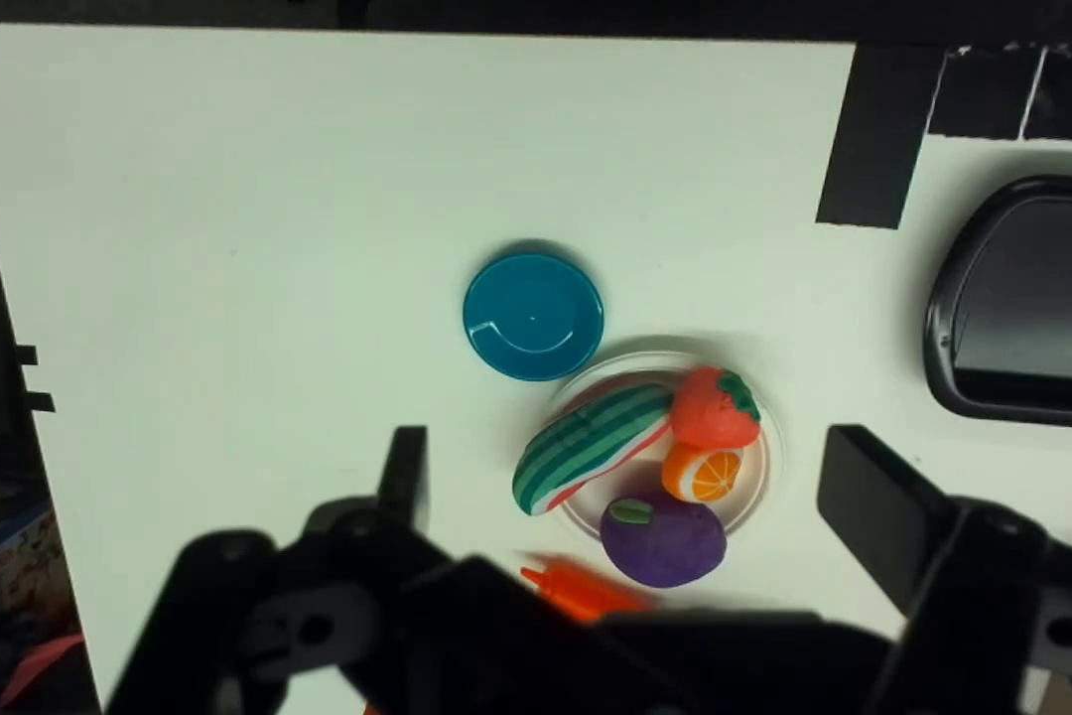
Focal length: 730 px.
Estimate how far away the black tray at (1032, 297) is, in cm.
46.5
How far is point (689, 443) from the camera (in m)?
0.485
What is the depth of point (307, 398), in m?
0.582
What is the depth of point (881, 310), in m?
0.488
